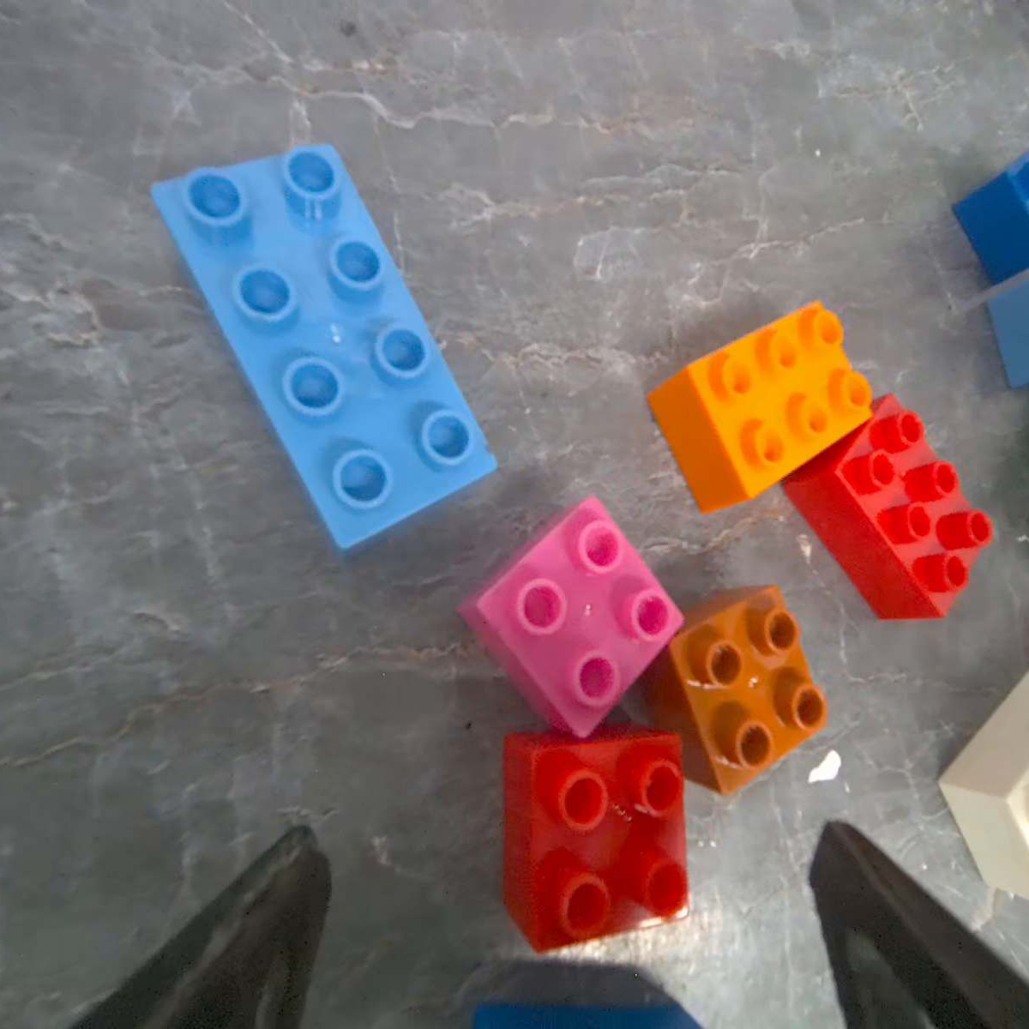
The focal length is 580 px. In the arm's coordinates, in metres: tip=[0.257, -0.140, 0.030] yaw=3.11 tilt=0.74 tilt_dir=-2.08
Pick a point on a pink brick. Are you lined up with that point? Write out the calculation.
Pink brick: pixel (573, 616)
Spot straight below the gripper: (551, 834)
Offset right in the picture ≈ 0.005 m
Offset up in the picture ≈ 0.035 m
Picture right, in the arm's axes = (cos(yaw), sin(yaw)) = (cos(3.11), sin(3.11)) = (-1.000, 0.032)
Picture up, in the arm's axes = (-sin(yaw), cos(yaw)) = (-0.032, -1.000)
Move = offset right · picture right + offset up · picture up = 0.005 · (-1.000, 0.032) + 0.035 · (-0.032, -1.000) = (-0.006, -0.035) m
Target = tip + move = (0.257, -0.140) + (-0.006, -0.035) = (0.251, -0.175) m
Distance to move = √((-0.006)² + (-0.035)²) = 0.036 m
Lined up (within 0.02 m)? 0.036 ≥ 0.02, so no
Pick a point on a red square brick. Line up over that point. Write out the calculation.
Red square brick: pixel (595, 833)
Spot straight below the gripper: (551, 834)
Offset right in the picture ≈ 0.009 m
Offset up in the picture ≈ -0.001 m
Picture right, in the arm's axes = (cos(yaw), sin(yaw)) = (cos(3.11), sin(3.11)) = (-1.000, 0.032)
Picture up, in the arm's axes = (-sin(yaw), cos(yaw)) = (-0.032, -1.000)
Move = offset right · picture right + offset up · picture up = 0.009 · (-1.000, 0.032) + (-0.001) · (-0.032, -1.000) = (-0.009, 0.001) m
Target = tip + move = (0.257, -0.140) + (-0.009, 0.001) = (0.248, -0.139) m
Distance to move = √((-0.009)² + 0.001²) = 0.009 m
Lined up before moving (within 0.02 m)? 0.009 < 0.02, so yes
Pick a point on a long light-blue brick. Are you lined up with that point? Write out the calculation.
Long light-blue brick: pixel (321, 347)
Spot straight below the gripper: (551, 834)
Offset right in the picture ≈ -0.042 m
Offset up in the picture ≈ 0.078 m
Picture right, in the arm's axes = (cos(yaw), sin(yaw)) = (cos(3.11), sin(3.11)) = (-1.000, 0.032)
Picture up, in the arm's axes = (-sin(yaw), cos(yaw)) = (-0.032, -1.000)
Move = offset right · picture right + offset up · picture up = -0.042 · (-1.000, 0.032) + 0.078 · (-0.032, -1.000) = (0.040, -0.079) m
Target = tip + move = (0.257, -0.140) + (0.040, -0.079) = (0.297, -0.219) m
Distance to move = √(0.040² + (-0.079)²) = 0.089 m
Lined up (within 0.02 m)? 0.089 ≥ 0.02, so no
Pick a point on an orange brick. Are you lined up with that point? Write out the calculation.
Orange brick: pixel (763, 406)
Spot straight below the gripper: (551, 834)
Offset right in the picture ≈ 0.052 m
Offset up in the picture ≈ 0.081 m
Picture right, in the arm's axes = (cos(yaw), sin(yaw)) = (cos(3.11), sin(3.11)) = (-1.000, 0.032)
Picture up, in the arm's axes = (-sin(yaw), cos(yaw)) = (-0.032, -1.000)
Move = offset right · picture right + offset up · picture up = 0.052 · (-1.000, 0.032) + 0.081 · (-0.032, -1.000) = (-0.055, -0.079) m
Target = tip + move = (0.257, -0.140) + (-0.055, -0.079) = (0.202, -0.219) m
Distance to move = √((-0.055)² + (-0.079)²) = 0.096 m
Lined up (within 0.02 m)? 0.096 ≥ 0.02, so no
